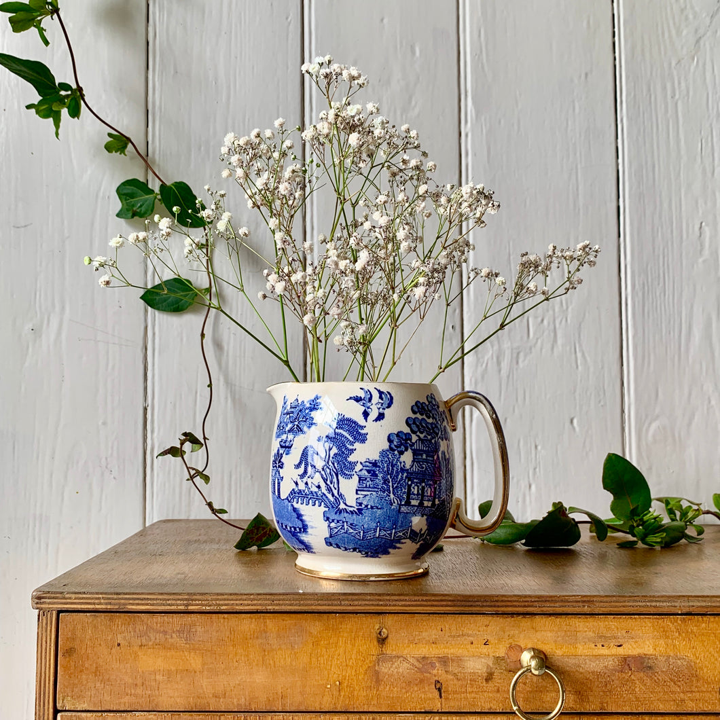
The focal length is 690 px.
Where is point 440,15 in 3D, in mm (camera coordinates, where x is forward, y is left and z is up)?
(968, -113, 483)

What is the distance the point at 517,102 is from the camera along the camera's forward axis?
0.97m

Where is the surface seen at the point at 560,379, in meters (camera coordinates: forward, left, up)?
(0.95, -0.27, -0.03)

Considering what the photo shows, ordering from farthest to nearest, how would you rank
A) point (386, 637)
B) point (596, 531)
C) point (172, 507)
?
point (172, 507) > point (596, 531) > point (386, 637)

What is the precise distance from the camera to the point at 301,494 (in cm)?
59

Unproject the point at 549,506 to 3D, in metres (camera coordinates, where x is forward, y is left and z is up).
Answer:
(0.93, -0.26, -0.20)

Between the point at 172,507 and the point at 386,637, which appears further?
the point at 172,507

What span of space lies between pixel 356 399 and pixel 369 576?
15 centimetres

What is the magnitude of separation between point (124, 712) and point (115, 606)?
0.08 m

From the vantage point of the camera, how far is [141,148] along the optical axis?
952 mm

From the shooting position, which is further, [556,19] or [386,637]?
[556,19]

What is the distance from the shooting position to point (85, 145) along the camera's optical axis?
953mm

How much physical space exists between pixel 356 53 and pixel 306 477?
0.65m

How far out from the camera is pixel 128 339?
939 mm

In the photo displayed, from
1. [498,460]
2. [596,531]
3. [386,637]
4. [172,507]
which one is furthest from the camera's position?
[172,507]

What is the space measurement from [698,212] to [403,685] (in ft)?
2.52

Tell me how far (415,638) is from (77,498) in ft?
1.90

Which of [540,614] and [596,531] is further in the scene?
[596,531]

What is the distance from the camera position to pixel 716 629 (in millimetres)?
529

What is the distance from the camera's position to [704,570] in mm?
633

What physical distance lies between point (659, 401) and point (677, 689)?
49 cm

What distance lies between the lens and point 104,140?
3.14 ft

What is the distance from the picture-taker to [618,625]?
0.53 meters
